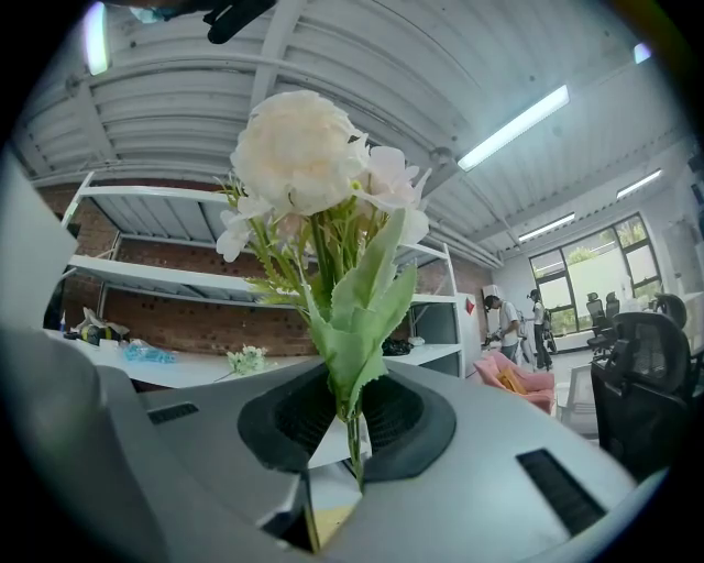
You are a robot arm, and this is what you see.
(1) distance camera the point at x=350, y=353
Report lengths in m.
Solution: The distance from the camera to the point at x=350, y=353 is 0.068 m.
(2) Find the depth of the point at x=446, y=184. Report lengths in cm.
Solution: Looking through the camera, the point at x=446, y=184 is about 158.1 cm away.
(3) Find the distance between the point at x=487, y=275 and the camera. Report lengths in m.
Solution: The point at x=487, y=275 appears at a camera distance of 3.752 m.
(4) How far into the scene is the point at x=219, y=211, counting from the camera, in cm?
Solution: The point at x=219, y=211 sits 76.0 cm from the camera.
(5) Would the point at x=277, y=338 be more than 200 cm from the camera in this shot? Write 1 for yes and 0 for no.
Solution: 0
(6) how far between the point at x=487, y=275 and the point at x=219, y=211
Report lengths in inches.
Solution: The 3D distance between the point at x=487, y=275 and the point at x=219, y=211 comes to 209.1 in.
